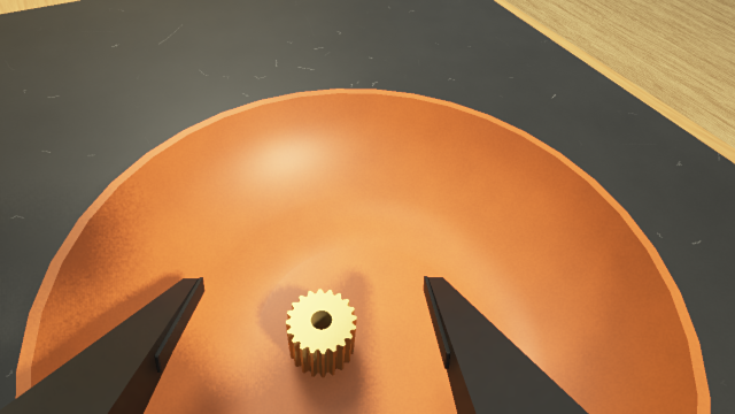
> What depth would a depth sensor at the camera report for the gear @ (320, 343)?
137 mm
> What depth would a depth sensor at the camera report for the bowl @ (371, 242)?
184 mm
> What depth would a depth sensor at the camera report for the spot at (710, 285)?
187 mm
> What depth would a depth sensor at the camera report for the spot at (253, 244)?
176 mm
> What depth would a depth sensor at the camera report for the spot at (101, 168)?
205 mm
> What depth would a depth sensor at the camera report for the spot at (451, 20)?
311 mm
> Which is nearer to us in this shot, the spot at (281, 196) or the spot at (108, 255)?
the spot at (108, 255)
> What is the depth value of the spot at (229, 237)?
173 mm
